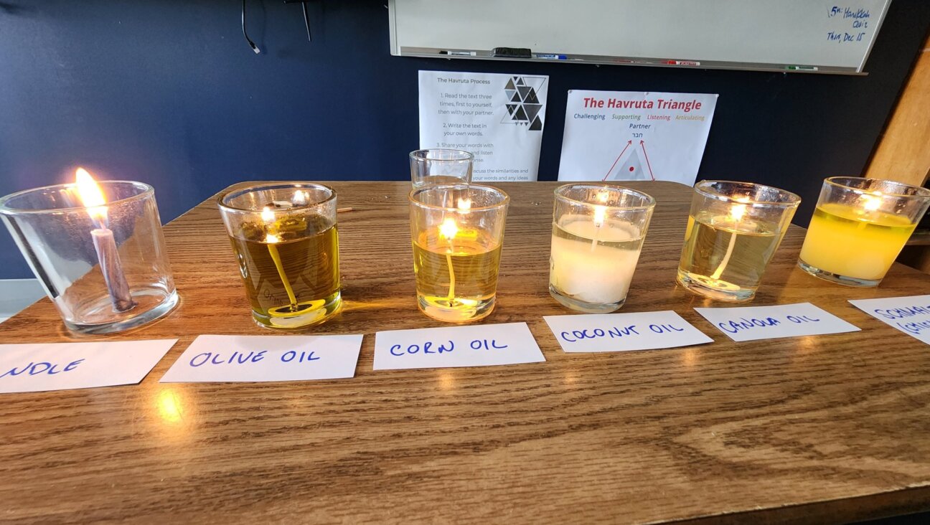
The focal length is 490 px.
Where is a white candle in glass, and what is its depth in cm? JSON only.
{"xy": [103, 242], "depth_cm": 22.7}
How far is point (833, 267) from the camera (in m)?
0.306
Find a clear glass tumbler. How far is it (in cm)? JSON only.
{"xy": [285, 251], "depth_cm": 22.5}
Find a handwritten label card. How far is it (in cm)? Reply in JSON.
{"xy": [265, 358], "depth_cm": 21.5}
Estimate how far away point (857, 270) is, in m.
0.300
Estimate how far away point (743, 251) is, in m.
0.272
